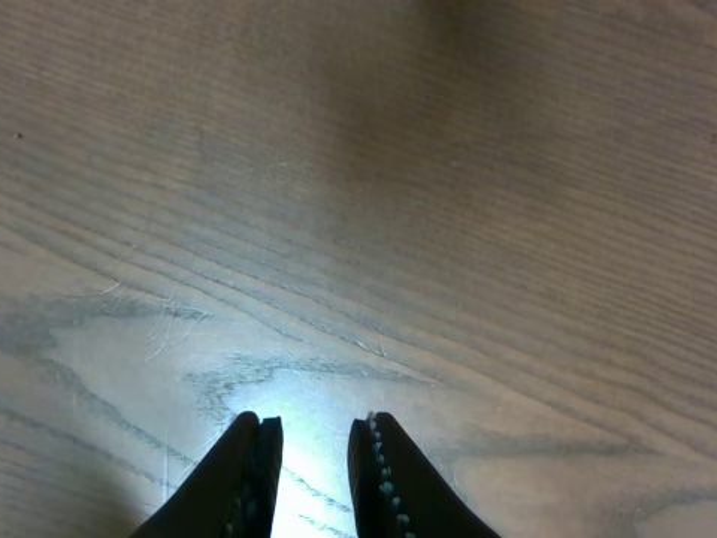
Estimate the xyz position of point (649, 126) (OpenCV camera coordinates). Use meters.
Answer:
(0.128, -0.063, 0.225)

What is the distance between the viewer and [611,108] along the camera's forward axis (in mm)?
222

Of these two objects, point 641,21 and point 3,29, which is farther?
point 641,21

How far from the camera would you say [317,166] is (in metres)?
0.213

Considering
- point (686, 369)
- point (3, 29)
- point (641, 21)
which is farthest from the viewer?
point (686, 369)

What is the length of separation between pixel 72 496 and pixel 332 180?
19.5 cm

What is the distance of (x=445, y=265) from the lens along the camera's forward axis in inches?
8.80

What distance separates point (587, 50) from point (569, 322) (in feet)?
0.394

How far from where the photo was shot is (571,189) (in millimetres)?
225

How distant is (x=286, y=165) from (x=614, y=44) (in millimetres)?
152

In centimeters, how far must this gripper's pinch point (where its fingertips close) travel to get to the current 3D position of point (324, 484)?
15.3

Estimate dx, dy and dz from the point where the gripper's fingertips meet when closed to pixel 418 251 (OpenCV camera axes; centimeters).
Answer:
(3.6, -4.2, 12.7)

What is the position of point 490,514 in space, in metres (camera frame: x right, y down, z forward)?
(0.063, 0.119, 0.240)

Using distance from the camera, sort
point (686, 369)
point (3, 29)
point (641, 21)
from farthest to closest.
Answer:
point (686, 369) > point (641, 21) > point (3, 29)

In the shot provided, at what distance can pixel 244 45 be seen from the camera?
204mm

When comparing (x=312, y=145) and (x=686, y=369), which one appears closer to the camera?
(x=312, y=145)

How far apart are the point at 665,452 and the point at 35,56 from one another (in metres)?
0.341

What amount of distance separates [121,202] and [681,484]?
11.64 inches

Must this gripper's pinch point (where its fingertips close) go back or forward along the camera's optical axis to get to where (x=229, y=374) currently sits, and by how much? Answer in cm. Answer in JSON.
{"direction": "forward", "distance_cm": 12.6}

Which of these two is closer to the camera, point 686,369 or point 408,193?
point 408,193

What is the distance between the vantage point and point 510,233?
0.737 ft

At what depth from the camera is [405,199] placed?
8.60 inches

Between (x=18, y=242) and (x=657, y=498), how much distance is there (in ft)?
1.065

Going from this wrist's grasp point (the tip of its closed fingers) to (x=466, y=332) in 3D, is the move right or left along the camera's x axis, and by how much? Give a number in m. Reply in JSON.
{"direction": "right", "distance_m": 0.059}

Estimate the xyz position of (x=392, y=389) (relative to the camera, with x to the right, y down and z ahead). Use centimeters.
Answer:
(1.5, 5.6, 22.8)

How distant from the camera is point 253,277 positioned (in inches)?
8.51

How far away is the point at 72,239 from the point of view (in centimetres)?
20.7
